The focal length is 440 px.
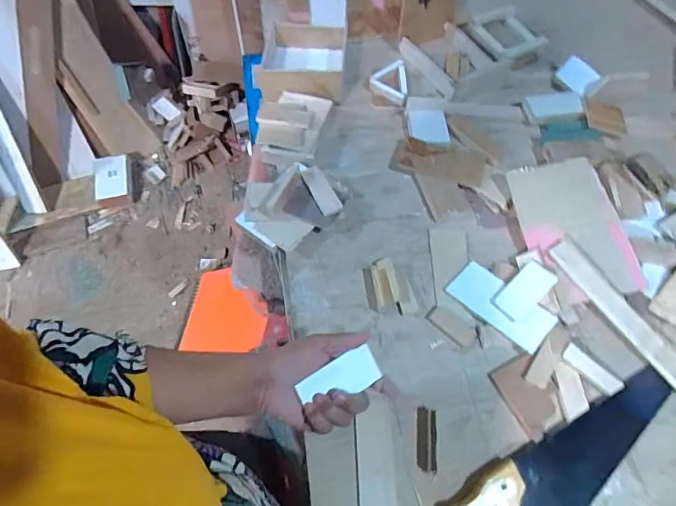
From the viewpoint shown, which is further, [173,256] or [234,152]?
[234,152]

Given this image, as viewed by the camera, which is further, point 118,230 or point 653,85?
point 118,230

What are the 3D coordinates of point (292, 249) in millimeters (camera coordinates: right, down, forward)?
(-66, -4, 634)

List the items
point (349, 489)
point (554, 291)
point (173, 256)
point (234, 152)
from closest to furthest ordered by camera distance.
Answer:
1. point (349, 489)
2. point (554, 291)
3. point (173, 256)
4. point (234, 152)

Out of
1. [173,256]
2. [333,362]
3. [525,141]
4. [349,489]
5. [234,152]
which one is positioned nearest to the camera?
[333,362]

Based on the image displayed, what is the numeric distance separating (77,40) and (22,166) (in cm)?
47.6

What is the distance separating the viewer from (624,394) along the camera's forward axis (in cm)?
54.5

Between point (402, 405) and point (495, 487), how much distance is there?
0.424ft

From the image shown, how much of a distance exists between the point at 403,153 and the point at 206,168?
1.050 meters

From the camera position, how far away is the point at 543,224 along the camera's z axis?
65.4 centimetres

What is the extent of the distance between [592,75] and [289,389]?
752 millimetres

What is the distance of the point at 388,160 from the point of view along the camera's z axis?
72.7 centimetres

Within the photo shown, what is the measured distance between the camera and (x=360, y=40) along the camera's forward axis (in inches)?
34.23

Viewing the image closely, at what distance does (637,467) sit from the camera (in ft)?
1.666

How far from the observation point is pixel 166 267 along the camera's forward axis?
1.412 meters

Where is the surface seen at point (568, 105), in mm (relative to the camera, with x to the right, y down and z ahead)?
(391, -250, 742)

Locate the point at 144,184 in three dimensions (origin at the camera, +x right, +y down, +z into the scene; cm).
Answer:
(-68.0, -23.9, 153.9)

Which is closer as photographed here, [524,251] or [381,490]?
[381,490]

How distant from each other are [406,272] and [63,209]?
135.9 centimetres

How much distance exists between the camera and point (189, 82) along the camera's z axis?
4.596 ft

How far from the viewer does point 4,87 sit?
1293 mm

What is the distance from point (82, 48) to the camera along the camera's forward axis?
129.0cm

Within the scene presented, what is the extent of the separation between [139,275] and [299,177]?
3.091 ft
